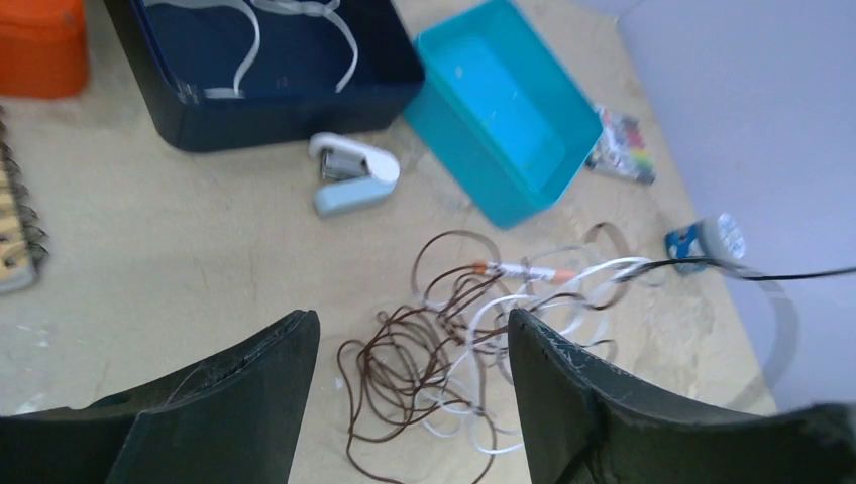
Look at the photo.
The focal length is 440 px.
1. To bring the orange tray at (42, 24) to the navy tray at (186, 45), should the robot move it toward the left or the right side of the image?
right
2. If the orange tray at (42, 24) were picked up and set down at the stapler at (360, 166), which way would it have moved across the image: left or right?
right
3. Would a robot that picked up the orange tray at (42, 24) and carried it to the navy tray at (186, 45) need to move it farther from the camera or closer to the camera?
farther
4. For the stapler to reach the orange tray at (42, 24), which vertical direction in the image does it need to move?
up
5. The orange tray at (42, 24) stays put while the stapler is moved to it. Is that move closer to the camera or farther from the camera?
closer
